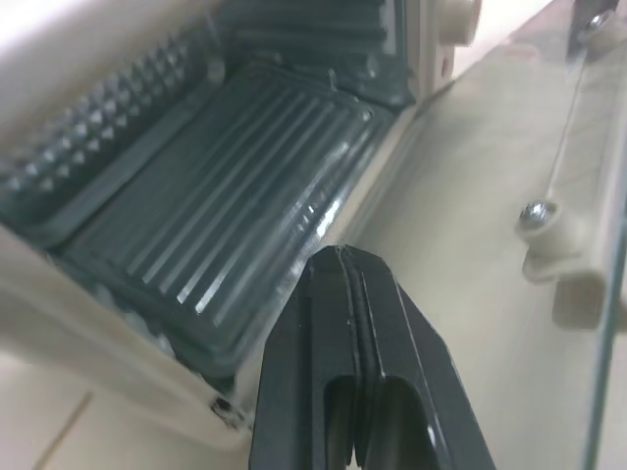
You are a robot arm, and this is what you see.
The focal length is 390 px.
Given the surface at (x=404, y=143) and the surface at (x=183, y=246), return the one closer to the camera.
the surface at (x=183, y=246)
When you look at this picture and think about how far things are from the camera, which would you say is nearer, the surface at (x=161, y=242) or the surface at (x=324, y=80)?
the surface at (x=161, y=242)
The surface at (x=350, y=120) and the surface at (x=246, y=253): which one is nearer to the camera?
the surface at (x=246, y=253)
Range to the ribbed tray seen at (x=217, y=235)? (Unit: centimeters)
around 22.9 centimeters
